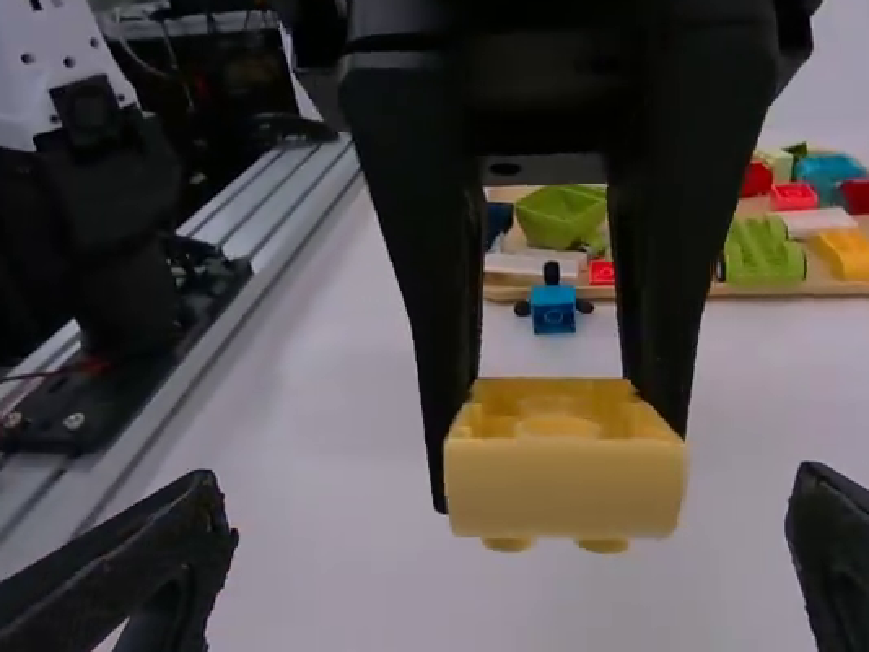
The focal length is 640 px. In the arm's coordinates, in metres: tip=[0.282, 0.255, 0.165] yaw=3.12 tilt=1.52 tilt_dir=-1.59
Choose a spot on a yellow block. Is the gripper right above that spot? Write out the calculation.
Yellow block: at (567, 488)
Going straight down, the gripper lands at: (507, 503)
Gap right in the image ≈ 0.008 m
Gap up in the image ≈ -0.006 m, ignoring height (the point only appears above the landing spot because of the viewpoint)
Image right, in the arm's axes = (cos(yaw), sin(yaw)) = (cos(3.12), sin(3.12)) = (-1.000, 0.022)
Image up, in the arm's axes = (-sin(yaw), cos(yaw)) = (-0.022, -1.000)
Move = gap right × image right + gap up × image up = 0.008 × (-1.000, 0.022) + (-0.006) × (-0.022, -1.000) = (-0.008, 0.006) m
Goal = tip + move = (0.282, 0.255) + (-0.008, 0.006) = (0.274, 0.261) m
Length of the move = √((-0.008)² + 0.006²) = 0.010 m
Lined up (within 0.02 m)? 0.010 < 0.02, so yes
